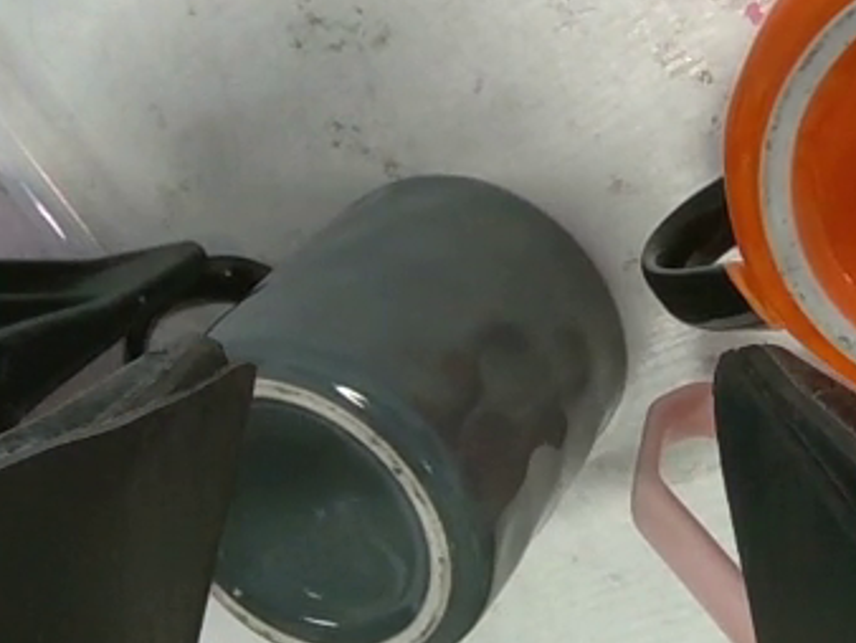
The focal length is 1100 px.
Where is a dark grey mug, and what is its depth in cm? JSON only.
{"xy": [426, 337], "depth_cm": 22.5}
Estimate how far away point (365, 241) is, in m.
0.25
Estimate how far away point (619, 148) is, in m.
0.26
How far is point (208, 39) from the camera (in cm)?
29.6
